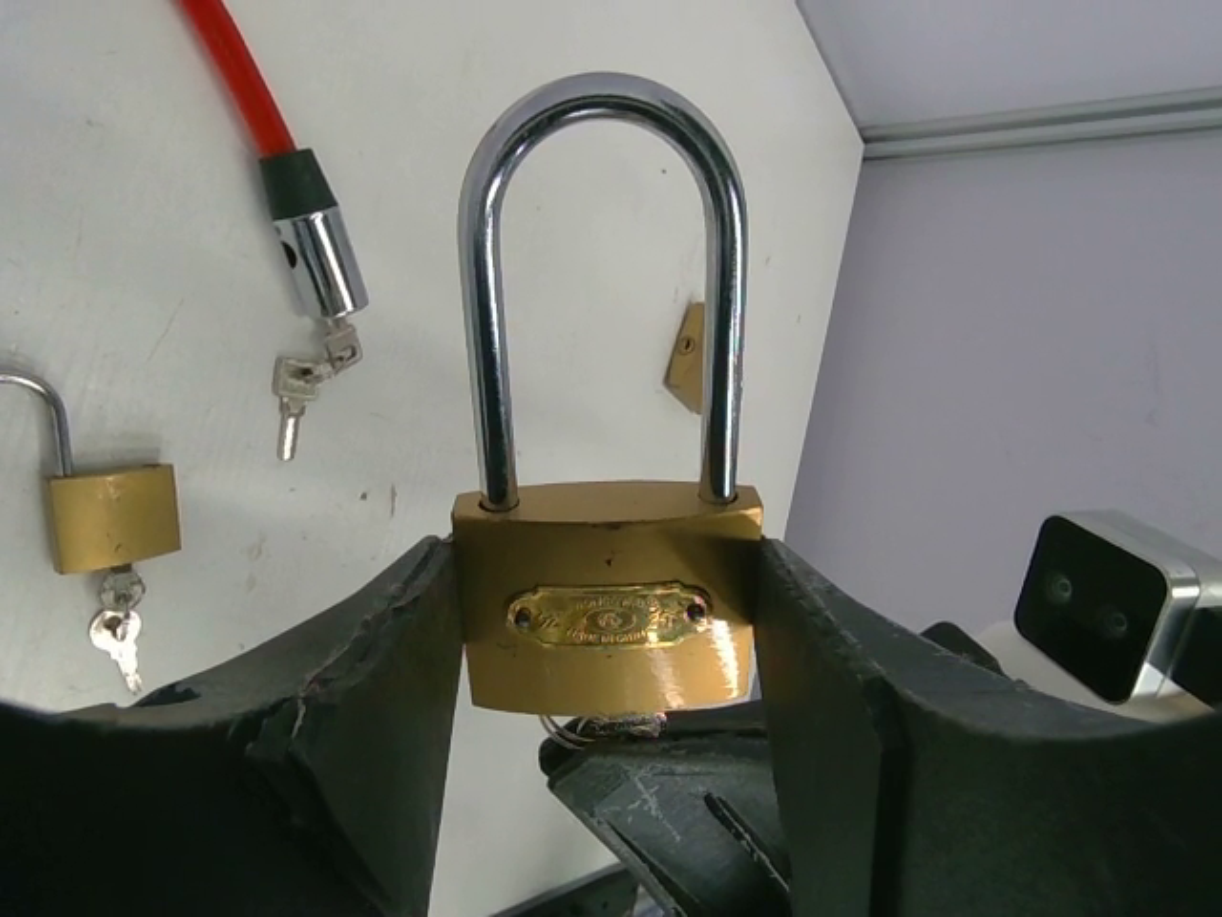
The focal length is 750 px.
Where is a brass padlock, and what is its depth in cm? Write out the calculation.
Pixel: (608, 591)
Edge pixels: (607, 75), (607, 715)
Size in pixels = 715 - 75 = 640 px
Real size ≈ 11.0 cm
Depth = focal length * real size / size in pixels = 750 * 11.0 / 640 = 12.9 cm
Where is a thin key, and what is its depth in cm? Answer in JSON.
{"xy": [111, 629], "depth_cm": 25.6}
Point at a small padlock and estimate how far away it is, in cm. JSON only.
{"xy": [111, 520], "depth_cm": 24.1}
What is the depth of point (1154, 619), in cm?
18.6
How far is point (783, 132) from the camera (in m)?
0.629
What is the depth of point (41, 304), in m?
0.229
